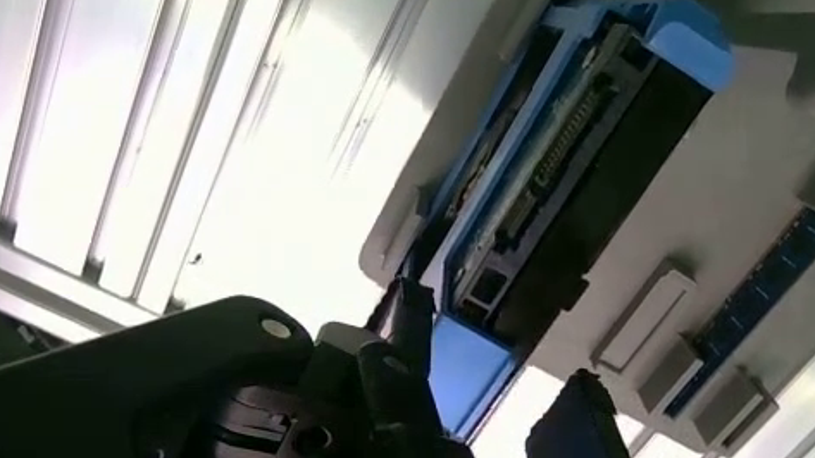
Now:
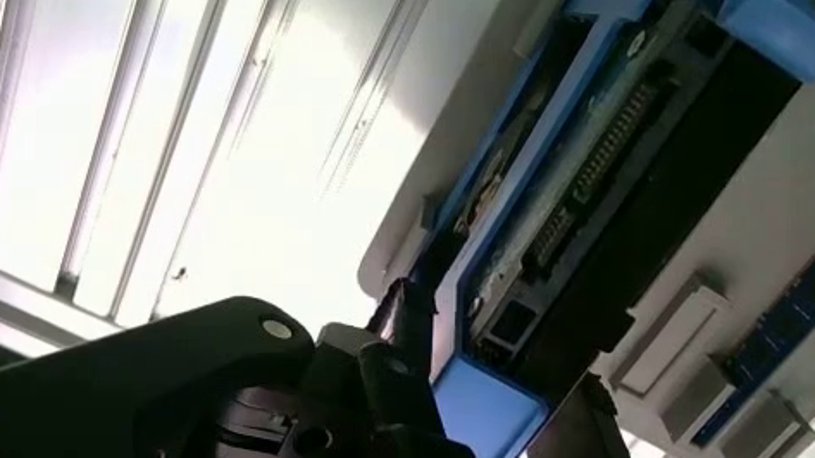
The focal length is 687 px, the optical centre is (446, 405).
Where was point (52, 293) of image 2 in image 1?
[80, 277]
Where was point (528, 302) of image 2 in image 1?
[500, 268]
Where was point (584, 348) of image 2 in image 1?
[549, 307]
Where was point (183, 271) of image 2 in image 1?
[199, 257]
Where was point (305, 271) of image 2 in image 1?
[311, 256]
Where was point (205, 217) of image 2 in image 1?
[221, 207]
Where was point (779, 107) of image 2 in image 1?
[696, 109]
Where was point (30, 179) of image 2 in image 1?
[61, 172]
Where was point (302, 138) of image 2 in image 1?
[309, 135]
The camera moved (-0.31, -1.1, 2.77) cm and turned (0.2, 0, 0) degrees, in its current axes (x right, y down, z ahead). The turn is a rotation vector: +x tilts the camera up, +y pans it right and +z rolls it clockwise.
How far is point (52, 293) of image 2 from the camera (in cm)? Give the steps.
Match in image 1: (80, 277)
Lens distortion: small
Corrected for the turn = (80, 277) rotated by (-0.2, 0, 0) degrees = (80, 279)
Shift in x = 80 − 52 = 28 px
Pixels from centre = 80 − 446 = -366 px
Depth = (focal length × move right − pixels from centre × move ahead) ÷ shift = (687 × (-0.31) − (-366) × 2.77) ÷ 28 = (-212.97 − (-1013.82)) ÷ 28 = 800.85 ÷ 28 = 28.6 cm
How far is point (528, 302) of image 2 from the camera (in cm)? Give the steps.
Match in image 1: (500, 268)
Lens distortion: small
Corrected for the turn = (500, 268) rotated by (-0.2, 0, 0) degrees = (500, 270)
Shift in y = 270 − 302 = -32 px
Pixels from centre = 270 − 405 = -135 px
Depth = (focal length × move down − pixels from centre × move ahead) ÷ shift = (687 × (-1.1) − (-135) × 2.77) ÷ (-32) = (-755.7 − (-373.95)) ÷ (-32) = -381.75 ÷ (-32) = 11.9 cm
